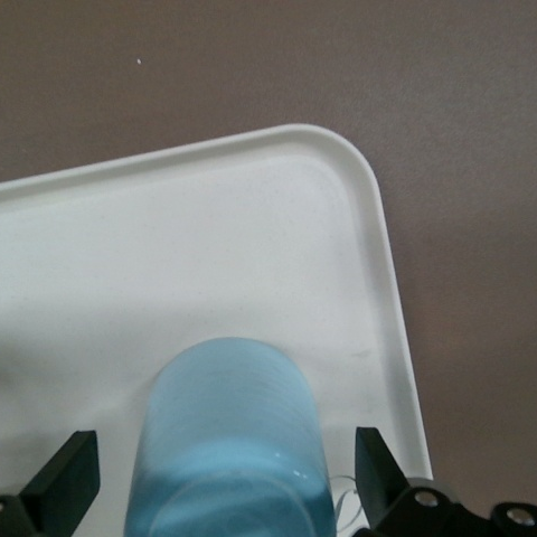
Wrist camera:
left/right distance from the fingertips to the blue cup near (231, 435)
I need it in cm. Digits only. Count right as positive.
0.4

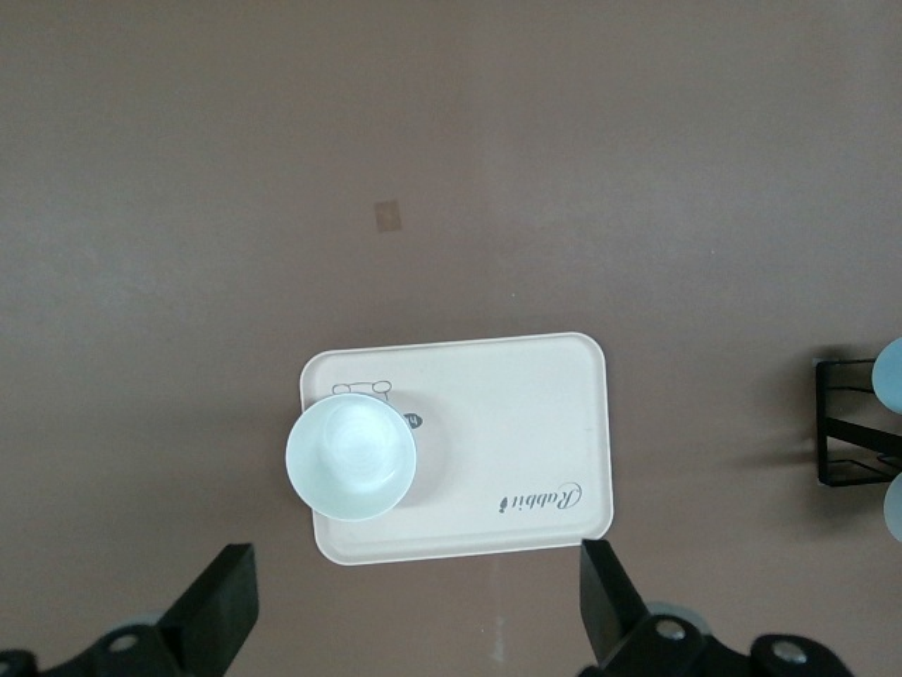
left/right distance from the fingertips to the tray near (536, 425)
I need it in cm. Digits only. Use signs: + is right.
9.2

